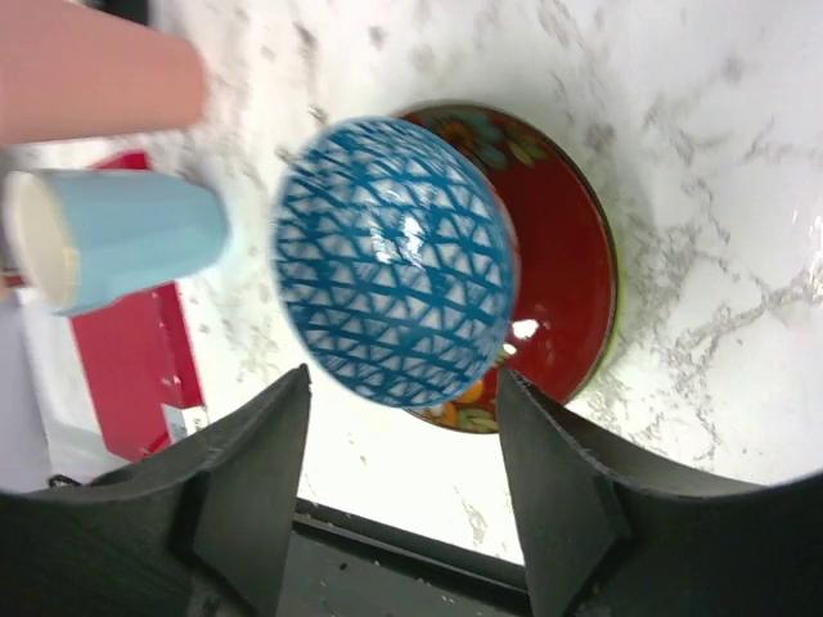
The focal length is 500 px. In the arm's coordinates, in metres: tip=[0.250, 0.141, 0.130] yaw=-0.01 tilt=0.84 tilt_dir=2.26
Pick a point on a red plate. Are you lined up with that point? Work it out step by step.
Red plate: at (556, 346)
Spot straight below the gripper: (470, 343)
Gap right in the picture ≈ 0.012 m
Gap up in the picture ≈ -0.015 m
Picture right, in the arm's axes = (cos(yaw), sin(yaw)) = (cos(-0.01), sin(-0.01)) = (1.000, -0.010)
Picture up, in the arm's axes = (-sin(yaw), cos(yaw)) = (0.010, 1.000)
Move = gap right × picture right + gap up × picture up = 0.012 × (1.000, -0.010) + (-0.015) × (0.010, 1.000) = (0.012, -0.015) m
Goal = tip + move = (0.250, 0.141) + (0.012, -0.015) = (0.262, 0.126) m
Length of the move = √(0.012² + (-0.015)²) = 0.019 m
Lined up (within 0.02 m)? 0.019 < 0.02, so yes
